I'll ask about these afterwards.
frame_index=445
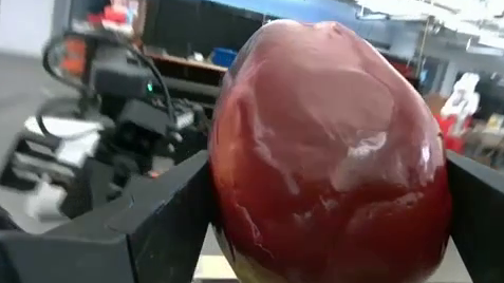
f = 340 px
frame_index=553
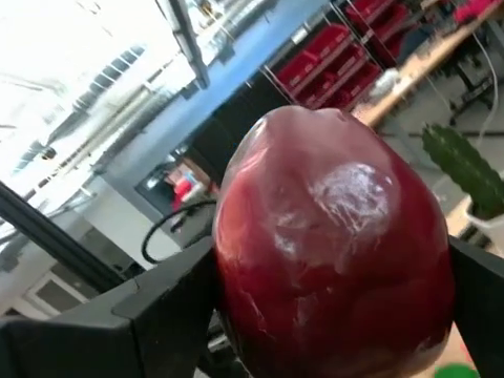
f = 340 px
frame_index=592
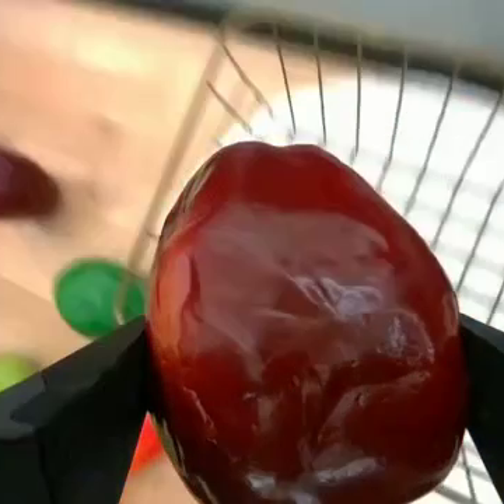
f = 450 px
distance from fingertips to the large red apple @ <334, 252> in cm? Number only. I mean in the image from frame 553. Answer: 3.6
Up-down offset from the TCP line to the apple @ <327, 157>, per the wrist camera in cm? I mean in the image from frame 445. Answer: 1.8 up
